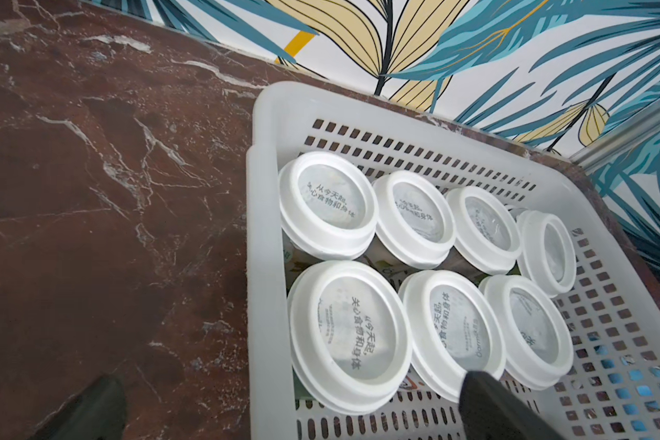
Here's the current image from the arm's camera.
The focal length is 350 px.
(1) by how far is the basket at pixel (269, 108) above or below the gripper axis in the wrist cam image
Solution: up 3.2 centimeters
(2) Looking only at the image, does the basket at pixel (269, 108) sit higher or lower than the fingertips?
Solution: higher
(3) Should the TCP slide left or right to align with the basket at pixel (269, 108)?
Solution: left
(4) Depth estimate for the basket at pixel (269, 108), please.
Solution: roughly 20.9 centimeters
